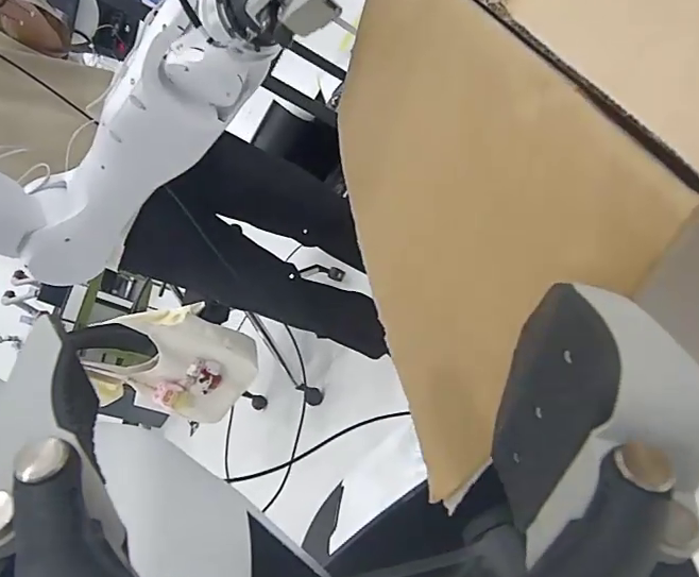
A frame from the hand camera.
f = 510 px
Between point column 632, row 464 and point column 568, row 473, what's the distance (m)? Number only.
0.009
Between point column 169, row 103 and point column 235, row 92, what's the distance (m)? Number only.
0.072
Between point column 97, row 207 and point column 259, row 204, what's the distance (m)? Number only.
0.483
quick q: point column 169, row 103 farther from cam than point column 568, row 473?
Yes
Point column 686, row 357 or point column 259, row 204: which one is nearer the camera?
point column 686, row 357
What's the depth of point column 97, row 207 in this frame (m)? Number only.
0.573
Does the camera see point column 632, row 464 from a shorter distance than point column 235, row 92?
Yes
